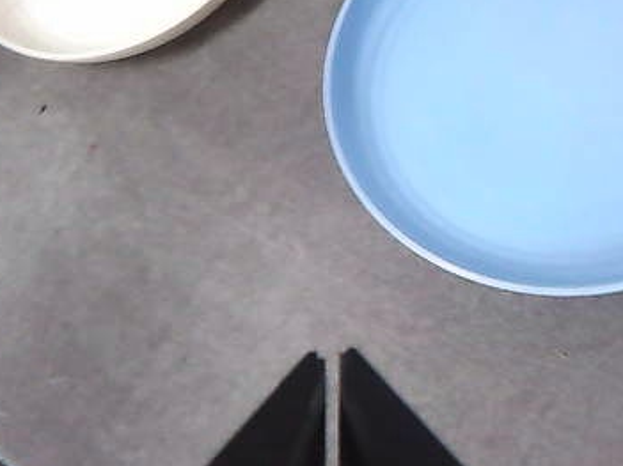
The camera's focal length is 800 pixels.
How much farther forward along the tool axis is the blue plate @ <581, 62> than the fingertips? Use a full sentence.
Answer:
Along where the gripper points, the separation between its tips and the blue plate @ <581, 62> is 23.9 cm.
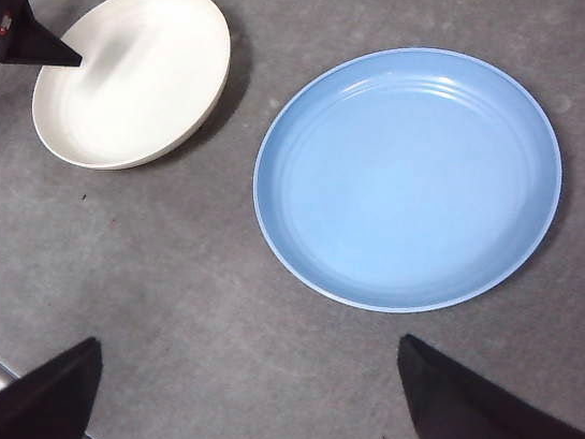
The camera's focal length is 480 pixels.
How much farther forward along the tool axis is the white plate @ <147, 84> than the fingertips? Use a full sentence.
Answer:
Along where the gripper points, the separation between its tips and the white plate @ <147, 84> is 37.5 cm.
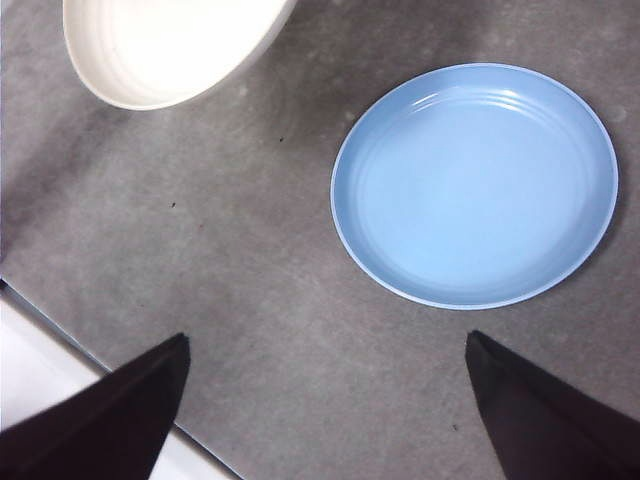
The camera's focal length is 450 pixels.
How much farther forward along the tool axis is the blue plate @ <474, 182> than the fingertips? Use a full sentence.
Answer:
Along where the gripper points, the separation between its tips and the blue plate @ <474, 182> is 23.4 cm.
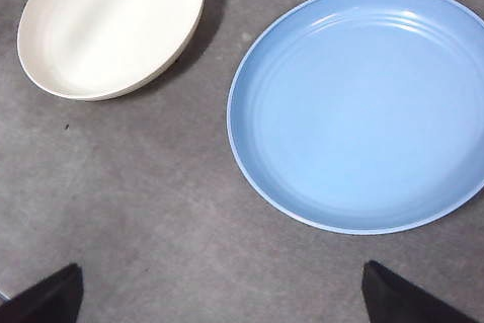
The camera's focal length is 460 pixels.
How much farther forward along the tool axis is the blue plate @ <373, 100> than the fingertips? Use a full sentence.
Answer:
Along where the gripper points, the separation between its tips and the blue plate @ <373, 100> is 23.7 cm.
